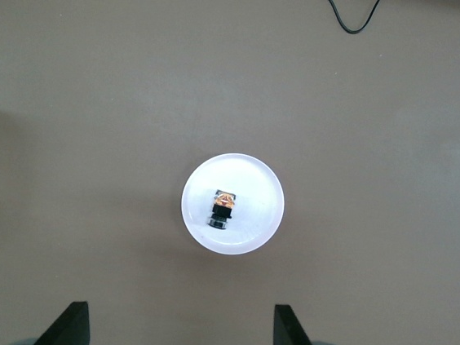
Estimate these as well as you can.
> What lateral offset do the fingertips have to make up to be aligned with the orange switch @ (223, 209)?
About 4.6 cm right, I think.
> What's the distance between the gripper's fingertips and the white round plate @ (255, 220)?
Roughly 43.7 cm.
> Say the depth of the orange switch @ (223, 209).
Depth: 55.7 cm.
